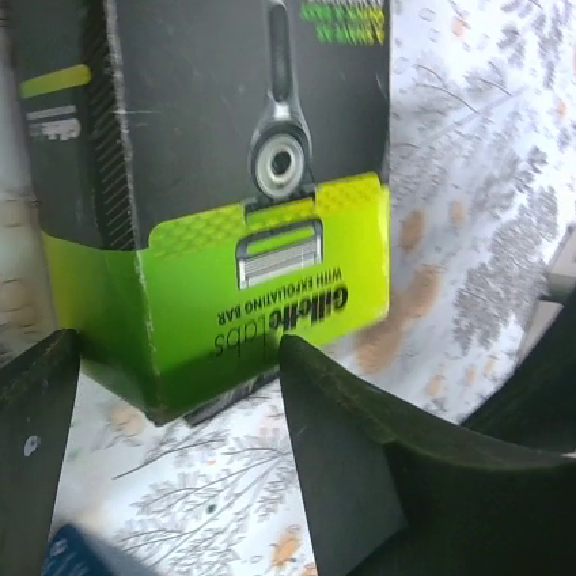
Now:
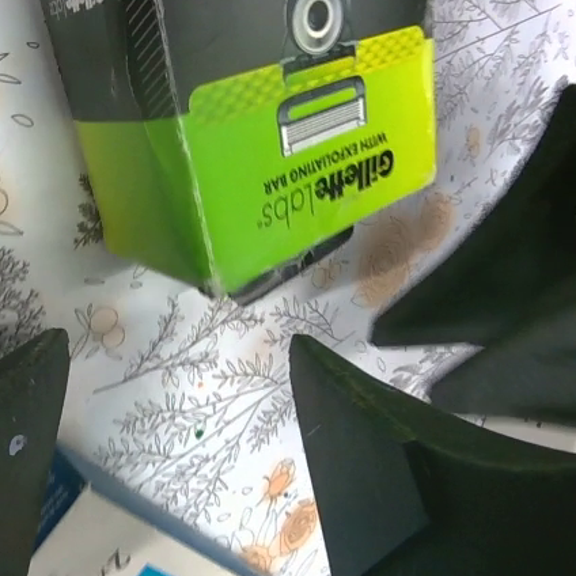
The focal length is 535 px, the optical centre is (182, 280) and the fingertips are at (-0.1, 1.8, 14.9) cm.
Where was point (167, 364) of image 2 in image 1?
[181, 446]
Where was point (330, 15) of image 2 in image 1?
[293, 163]
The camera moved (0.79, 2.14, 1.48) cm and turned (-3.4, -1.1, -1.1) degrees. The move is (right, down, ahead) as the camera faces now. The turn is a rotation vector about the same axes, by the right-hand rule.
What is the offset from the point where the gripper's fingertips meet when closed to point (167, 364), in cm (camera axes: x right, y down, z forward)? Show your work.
Same point in image 1: (181, 446)
Lens distortion: small
With the camera's turn undone = (181, 446) rotated by (3.4, 1.1, 1.1) degrees = (188, 412)
Shift in y = 412 - 364 = 48 px
Pixels from centre = 412 - 280 = 132 px
Depth = (focal length · move down - pixels from centre · move ahead) / shift = (535 · 2.14 - 132 · 1.48) / 48 = (1144.9 - 195.36) / 48 = 949.54 / 48 = 19.8 cm
Right of the camera = (x - centre x) · depth / focal length = (167 - 182) · 19.8 / 535 = -0.6 cm
Down from the camera = (y - centre y) · depth / focal length = (364 - 280) · 19.8 / 535 = 3.1 cm
Offset = (right, down, depth) - fingertips = (-0.6, 3.1, 19.8) - (-0.1, 1.8, 14.9) = (-0.5, 1.3, 4.9) cm
Between the fingers? no
